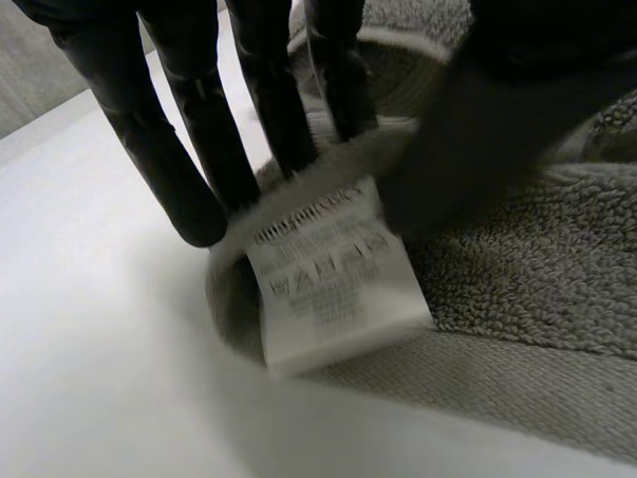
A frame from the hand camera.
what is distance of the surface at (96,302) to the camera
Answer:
About 22.6 cm.
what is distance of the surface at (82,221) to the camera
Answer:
About 29.2 cm.
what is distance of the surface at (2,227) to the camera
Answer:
About 32.1 cm.
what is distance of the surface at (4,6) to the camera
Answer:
About 49.5 cm.
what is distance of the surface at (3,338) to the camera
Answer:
About 22.4 cm.
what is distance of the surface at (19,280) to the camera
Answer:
About 25.8 cm.
